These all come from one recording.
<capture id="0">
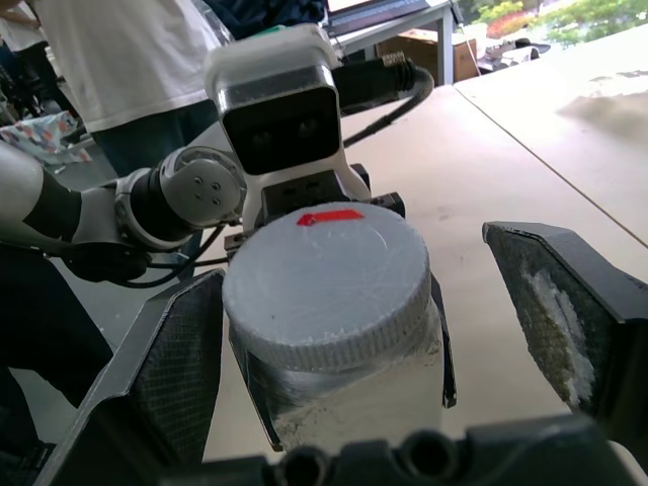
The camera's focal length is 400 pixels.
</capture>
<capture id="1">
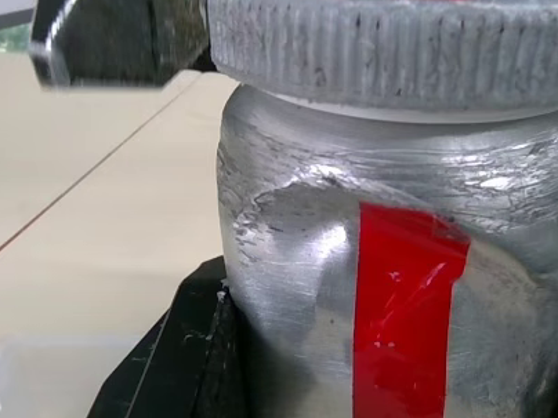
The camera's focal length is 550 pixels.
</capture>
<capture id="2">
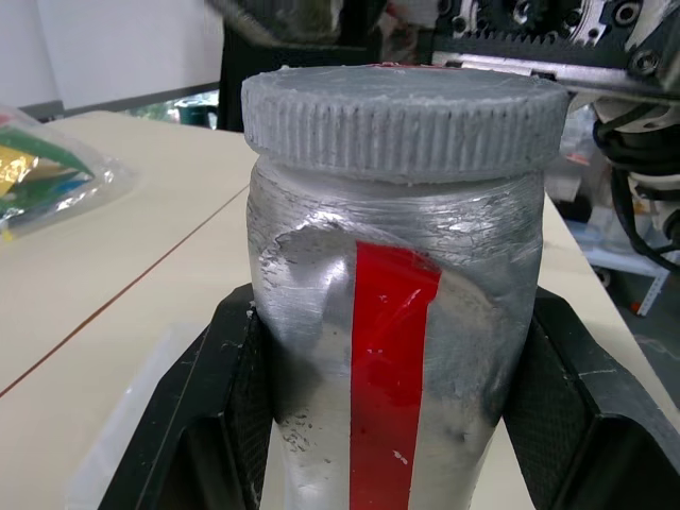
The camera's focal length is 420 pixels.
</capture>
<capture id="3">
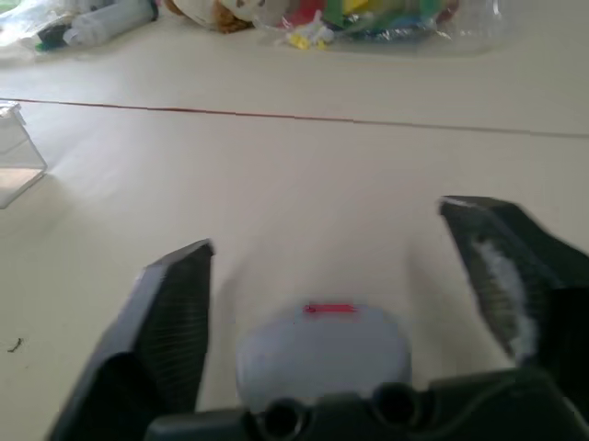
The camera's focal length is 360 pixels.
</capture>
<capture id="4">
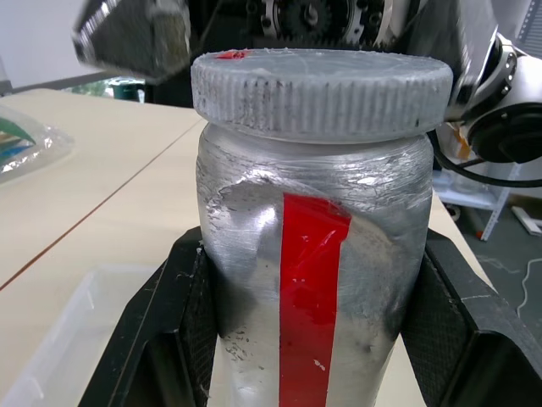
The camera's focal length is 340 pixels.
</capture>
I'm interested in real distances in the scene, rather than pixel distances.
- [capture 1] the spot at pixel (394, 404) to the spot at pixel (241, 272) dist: 0.025 meters
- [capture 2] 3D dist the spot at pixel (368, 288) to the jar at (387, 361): 0.012 meters
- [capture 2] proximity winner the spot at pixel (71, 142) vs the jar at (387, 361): the jar at (387, 361)
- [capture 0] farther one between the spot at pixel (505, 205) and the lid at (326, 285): the spot at pixel (505, 205)
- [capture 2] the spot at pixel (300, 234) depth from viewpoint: 0.061 meters
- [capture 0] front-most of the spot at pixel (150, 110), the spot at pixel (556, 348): the spot at pixel (556, 348)
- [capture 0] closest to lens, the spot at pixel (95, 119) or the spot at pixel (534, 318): the spot at pixel (534, 318)
